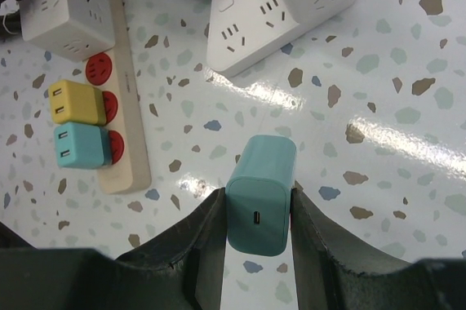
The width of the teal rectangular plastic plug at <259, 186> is 3 cm.
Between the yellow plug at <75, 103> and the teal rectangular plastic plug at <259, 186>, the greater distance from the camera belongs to the yellow plug.
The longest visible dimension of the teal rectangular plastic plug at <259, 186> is 6 cm.
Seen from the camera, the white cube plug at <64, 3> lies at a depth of 29 cm.
